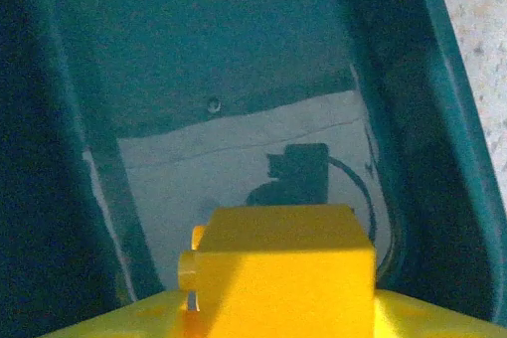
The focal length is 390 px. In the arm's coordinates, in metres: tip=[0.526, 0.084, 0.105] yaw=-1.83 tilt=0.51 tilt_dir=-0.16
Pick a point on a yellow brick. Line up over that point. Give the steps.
Yellow brick: pixel (286, 301)
Going straight down, the gripper lands at: (278, 310)
Gap right in the image ≈ 0.002 m
Gap up in the image ≈ 0.005 m
Image right, in the arm's axes = (cos(yaw), sin(yaw)) = (cos(-1.83), sin(-1.83)) = (-0.256, -0.967)
Image up, in the arm's axes = (-sin(yaw), cos(yaw)) = (0.967, -0.256)
Move = gap right * image right + gap up * image up = 0.002 * (-0.256, -0.967) + 0.005 * (0.967, -0.256) = (0.004, -0.003) m
Goal = tip + move = (0.526, 0.084) + (0.004, -0.003) = (0.530, 0.081) m
Distance to move = sqrt(0.004^2 + (-0.003)^2) = 0.005 m
Lined up before the move (within 0.02 m)? 0.005 < 0.02, so yes
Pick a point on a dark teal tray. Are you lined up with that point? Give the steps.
Dark teal tray: pixel (460, 122)
Going straight down, the gripper lands at: (278, 310)
Gap right in the image ≈ 0.052 m
Gap up in the image ≈ 0.048 m
Image right, in the arm's axes = (cos(yaw), sin(yaw)) = (cos(-1.83), sin(-1.83)) = (-0.256, -0.967)
Image up, in the arm's axes = (-sin(yaw), cos(yaw)) = (0.967, -0.256)
Move = gap right * image right + gap up * image up = 0.052 * (-0.256, -0.967) + 0.048 * (0.967, -0.256) = (0.033, -0.063) m
Goal = tip + move = (0.526, 0.084) + (0.033, -0.063) = (0.559, 0.021) m
Distance to move = sqrt(0.033^2 + (-0.063)^2) = 0.071 m
Lined up (within 0.02 m)? 0.071 >= 0.02, so no
